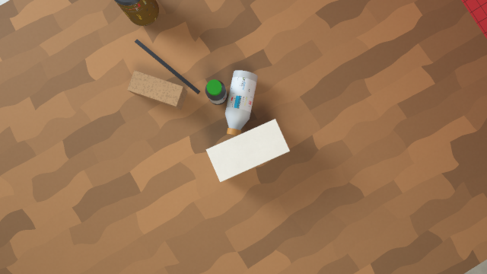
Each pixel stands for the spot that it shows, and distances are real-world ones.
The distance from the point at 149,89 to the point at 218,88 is 15.4 cm.
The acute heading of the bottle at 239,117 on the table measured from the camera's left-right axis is 79 degrees.
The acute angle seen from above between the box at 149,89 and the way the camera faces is 71 degrees.
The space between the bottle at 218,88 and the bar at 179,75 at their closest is 2.0 cm.
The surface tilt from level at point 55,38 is 0 degrees.
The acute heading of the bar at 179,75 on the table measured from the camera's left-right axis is 40 degrees.
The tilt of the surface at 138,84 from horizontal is 0 degrees.
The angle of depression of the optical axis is 86 degrees.
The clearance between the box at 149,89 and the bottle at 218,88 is 4.8 cm.
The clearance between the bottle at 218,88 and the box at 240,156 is 8.7 cm.
